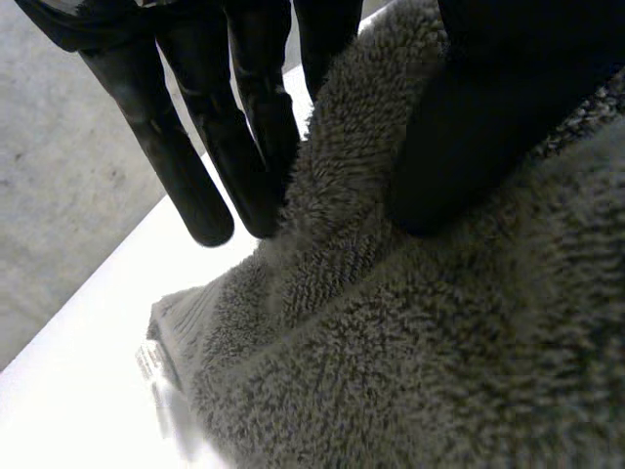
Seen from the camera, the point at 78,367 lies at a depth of 299 millimetres.
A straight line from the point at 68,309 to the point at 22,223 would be 130 millimetres long.
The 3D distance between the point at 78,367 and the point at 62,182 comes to 332 millimetres.
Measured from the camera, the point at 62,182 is 526 millimetres away.
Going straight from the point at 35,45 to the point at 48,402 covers 496 millimetres.
